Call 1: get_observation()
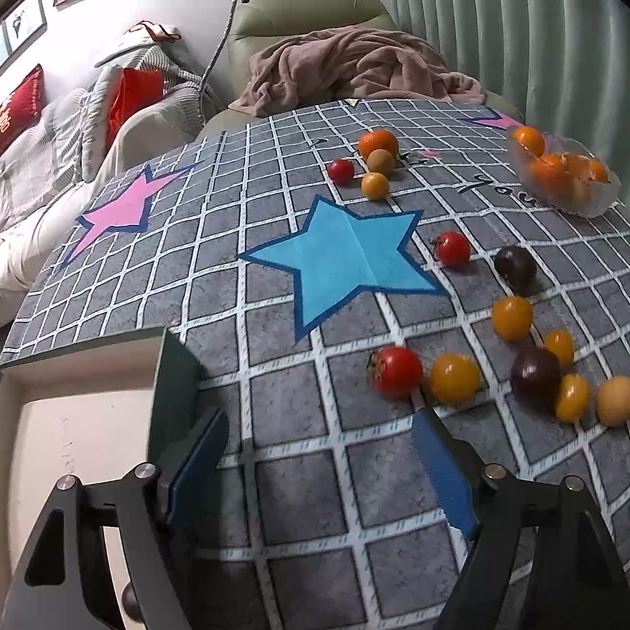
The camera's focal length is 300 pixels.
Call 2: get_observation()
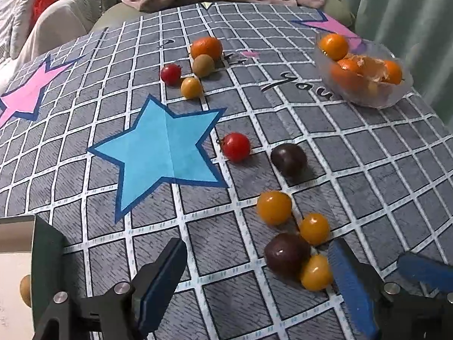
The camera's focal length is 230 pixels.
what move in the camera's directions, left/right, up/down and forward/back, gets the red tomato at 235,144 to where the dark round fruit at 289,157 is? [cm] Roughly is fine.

4 cm to the right / 1 cm down / 1 cm back

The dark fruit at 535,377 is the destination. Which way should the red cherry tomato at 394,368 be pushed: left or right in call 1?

right

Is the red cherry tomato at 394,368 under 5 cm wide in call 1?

yes

